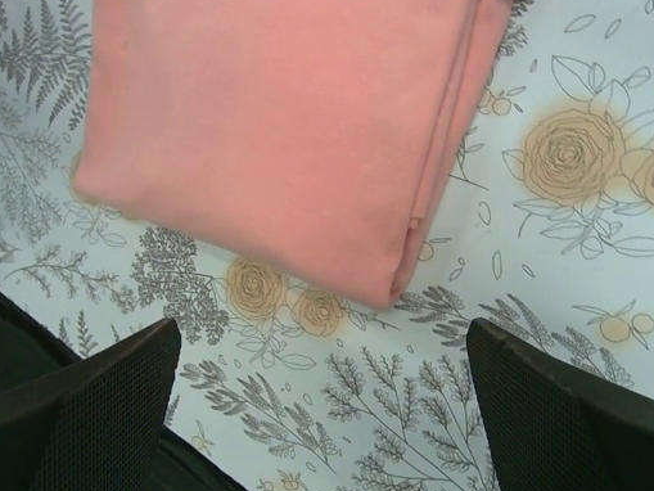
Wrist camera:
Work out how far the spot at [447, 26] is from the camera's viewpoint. Approximately 8.5 in.
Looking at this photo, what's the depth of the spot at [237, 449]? That's 11.3 in.
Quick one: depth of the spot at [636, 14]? 8.4 in or so.
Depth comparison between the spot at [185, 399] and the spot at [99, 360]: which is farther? That's the spot at [185, 399].
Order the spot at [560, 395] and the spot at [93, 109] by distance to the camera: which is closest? The closer one is the spot at [560, 395].
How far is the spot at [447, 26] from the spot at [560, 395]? roughly 6.9 in
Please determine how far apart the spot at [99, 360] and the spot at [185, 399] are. Estimated: 8.3 in.
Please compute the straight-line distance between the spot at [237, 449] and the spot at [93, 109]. Around 8.8 in.
